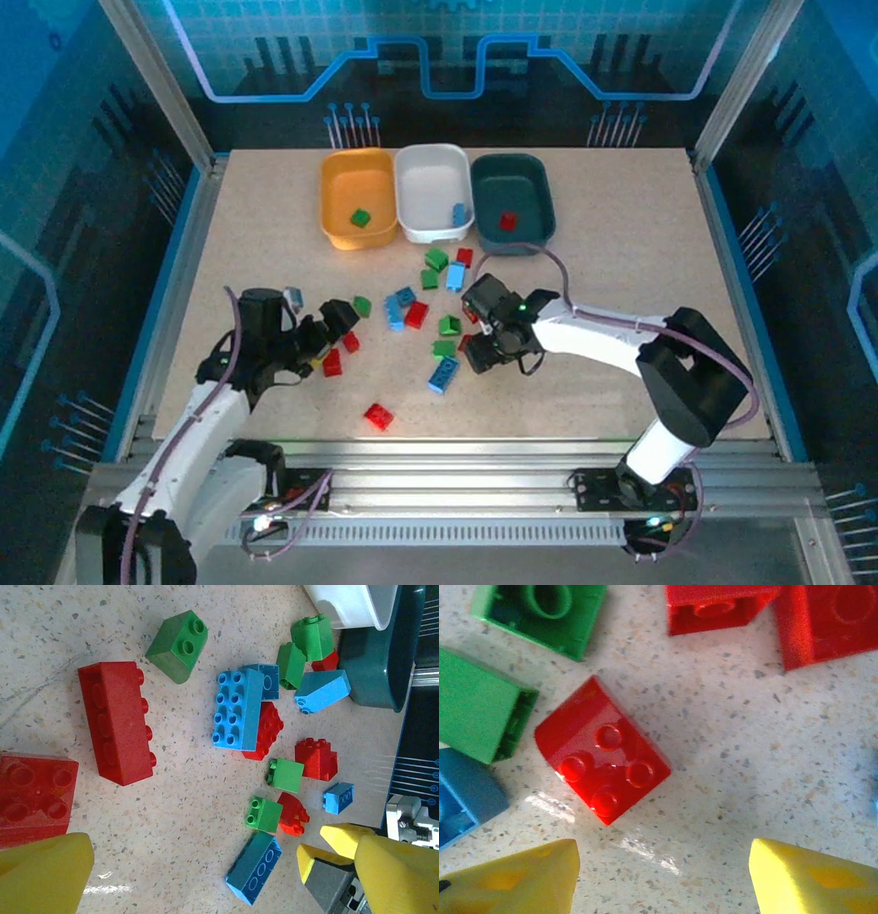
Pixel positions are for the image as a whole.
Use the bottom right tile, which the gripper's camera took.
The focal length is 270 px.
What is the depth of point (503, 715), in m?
0.095
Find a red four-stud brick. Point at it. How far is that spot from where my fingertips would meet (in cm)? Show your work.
Where the fingertips would meet: pixel (663, 851), depth ~ 9.3 cm
Red four-stud brick: pixel (601, 760), depth ~ 9.1 cm
Forward = object depth - fingertip depth = 9.1 - 9.3 = -0.2 cm
Right of the fingertips ~ -2.1 cm
Down from the fingertips ~ -3.2 cm
Straight-line distance = sqrt(forward**2 + right**2 + down**2) = sqrt((-0.2)**2 + (-2.1)**2 + (-3.2)**2) = 3.8 cm
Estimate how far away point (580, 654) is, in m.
0.099
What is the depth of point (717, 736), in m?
0.110
